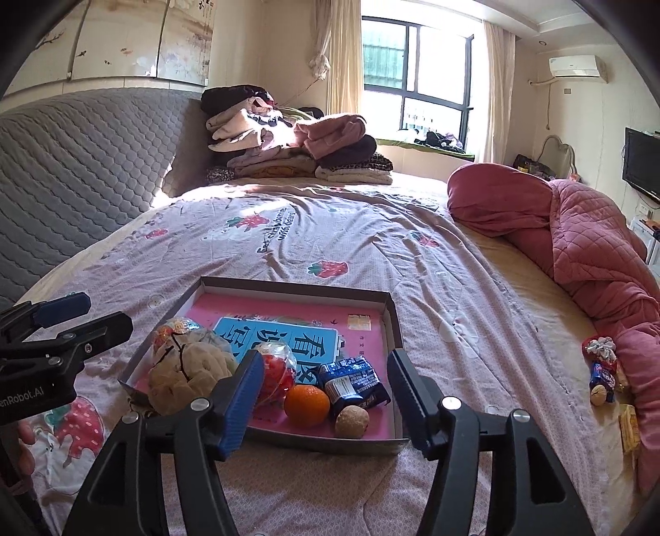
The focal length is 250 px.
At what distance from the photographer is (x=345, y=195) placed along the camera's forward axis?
829 mm

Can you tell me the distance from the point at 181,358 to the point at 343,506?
0.187 m

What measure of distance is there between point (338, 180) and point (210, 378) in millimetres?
1109

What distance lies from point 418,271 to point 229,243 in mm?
404

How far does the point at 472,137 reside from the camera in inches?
96.76

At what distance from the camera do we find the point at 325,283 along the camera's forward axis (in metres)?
0.430

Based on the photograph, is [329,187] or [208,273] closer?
[208,273]

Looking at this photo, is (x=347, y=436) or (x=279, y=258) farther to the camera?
(x=279, y=258)

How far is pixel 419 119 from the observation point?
2.666 m

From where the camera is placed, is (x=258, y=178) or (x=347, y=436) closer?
(x=347, y=436)

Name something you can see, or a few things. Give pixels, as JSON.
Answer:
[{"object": "rolled pink quilt", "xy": [578, 248]}, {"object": "grey quilted headboard", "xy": [83, 165]}]

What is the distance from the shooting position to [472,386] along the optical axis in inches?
9.46

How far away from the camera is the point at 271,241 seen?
0.530 metres

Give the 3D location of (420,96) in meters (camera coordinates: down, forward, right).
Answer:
(-2.537, 2.460, 1.219)

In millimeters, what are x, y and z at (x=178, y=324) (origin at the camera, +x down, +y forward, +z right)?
(41, 253, -170)

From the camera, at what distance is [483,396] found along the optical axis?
231mm

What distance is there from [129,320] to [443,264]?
0.525 m

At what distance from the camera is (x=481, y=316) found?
1.165 ft
